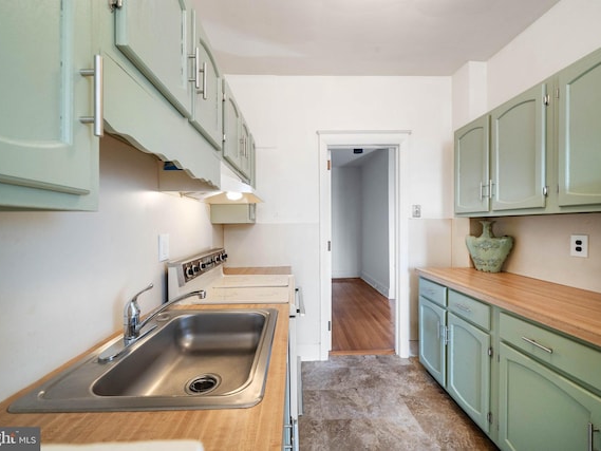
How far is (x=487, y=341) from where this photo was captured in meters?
1.41

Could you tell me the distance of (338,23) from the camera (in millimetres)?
1771

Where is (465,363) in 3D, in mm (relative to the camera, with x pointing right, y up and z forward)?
(1000, -837, 1602)

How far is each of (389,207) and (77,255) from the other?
3.67m

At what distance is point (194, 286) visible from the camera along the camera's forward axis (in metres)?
1.50

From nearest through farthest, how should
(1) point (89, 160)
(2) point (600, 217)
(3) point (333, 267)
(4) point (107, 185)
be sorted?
1. (1) point (89, 160)
2. (4) point (107, 185)
3. (2) point (600, 217)
4. (3) point (333, 267)

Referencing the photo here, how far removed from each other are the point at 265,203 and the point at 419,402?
1.90m

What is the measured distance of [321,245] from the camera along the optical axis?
2.42m

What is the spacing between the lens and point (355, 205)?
5646mm

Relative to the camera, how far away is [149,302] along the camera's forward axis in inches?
48.4

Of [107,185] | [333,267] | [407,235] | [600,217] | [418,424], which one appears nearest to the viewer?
[107,185]

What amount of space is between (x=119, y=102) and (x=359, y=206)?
17.6 ft

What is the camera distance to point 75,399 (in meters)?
0.61

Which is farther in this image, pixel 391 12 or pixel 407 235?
pixel 407 235

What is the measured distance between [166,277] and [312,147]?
5.35 feet

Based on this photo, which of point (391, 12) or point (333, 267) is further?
point (333, 267)

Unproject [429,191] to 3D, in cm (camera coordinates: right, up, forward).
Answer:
(117, 31, 241)

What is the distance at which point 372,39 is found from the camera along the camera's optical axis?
191 cm

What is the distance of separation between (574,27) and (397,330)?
239cm

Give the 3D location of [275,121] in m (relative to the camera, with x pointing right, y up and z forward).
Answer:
(-0.22, 0.93, 2.41)

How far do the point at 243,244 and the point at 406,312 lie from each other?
62.6 inches

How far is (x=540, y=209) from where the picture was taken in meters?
1.42

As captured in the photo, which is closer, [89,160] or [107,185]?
[89,160]
